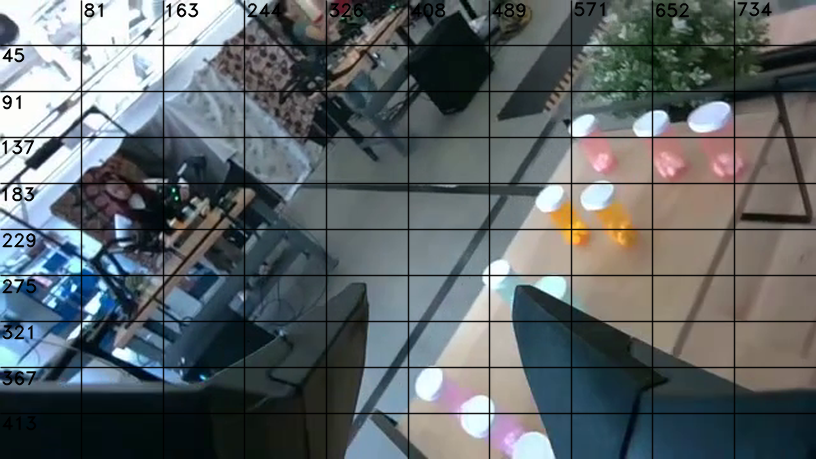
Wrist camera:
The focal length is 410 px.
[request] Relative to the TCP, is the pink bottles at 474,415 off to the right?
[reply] Yes.
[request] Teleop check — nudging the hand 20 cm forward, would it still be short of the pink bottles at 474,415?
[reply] No.
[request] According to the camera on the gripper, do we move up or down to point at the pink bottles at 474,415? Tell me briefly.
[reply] Down in the wrist-cam view.
